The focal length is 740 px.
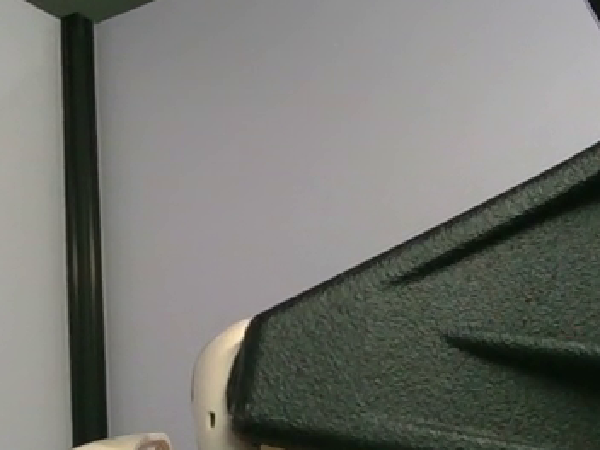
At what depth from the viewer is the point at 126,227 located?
84.2 centimetres

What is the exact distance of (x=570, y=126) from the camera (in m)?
0.633

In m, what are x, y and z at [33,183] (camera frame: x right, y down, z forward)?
(-0.298, -0.047, 0.815)

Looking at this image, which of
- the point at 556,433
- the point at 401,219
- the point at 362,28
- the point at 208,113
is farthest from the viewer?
the point at 208,113

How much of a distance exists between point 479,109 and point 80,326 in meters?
0.480

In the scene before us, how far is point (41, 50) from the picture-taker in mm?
868

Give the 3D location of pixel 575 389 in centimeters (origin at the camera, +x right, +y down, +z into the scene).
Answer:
(2.8, 1.7, 7.8)

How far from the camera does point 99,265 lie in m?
0.844

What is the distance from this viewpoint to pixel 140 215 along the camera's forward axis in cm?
83.6

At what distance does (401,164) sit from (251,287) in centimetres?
19.2

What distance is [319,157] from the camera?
2.434 ft

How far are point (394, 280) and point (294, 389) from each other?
0.63 inches

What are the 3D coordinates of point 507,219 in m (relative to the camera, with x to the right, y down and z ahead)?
(0.023, -0.001, 0.083)

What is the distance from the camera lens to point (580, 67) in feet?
2.102

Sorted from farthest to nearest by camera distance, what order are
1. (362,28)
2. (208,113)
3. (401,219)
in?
(208,113), (362,28), (401,219)

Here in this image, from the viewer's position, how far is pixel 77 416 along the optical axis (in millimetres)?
791

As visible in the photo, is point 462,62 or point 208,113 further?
point 208,113

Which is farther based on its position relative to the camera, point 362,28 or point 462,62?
point 362,28

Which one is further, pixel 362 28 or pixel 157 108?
pixel 157 108

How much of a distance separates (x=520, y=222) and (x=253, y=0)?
78.7 cm

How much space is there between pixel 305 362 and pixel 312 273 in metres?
0.642

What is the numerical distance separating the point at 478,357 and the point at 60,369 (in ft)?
2.578

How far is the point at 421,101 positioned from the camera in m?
0.703
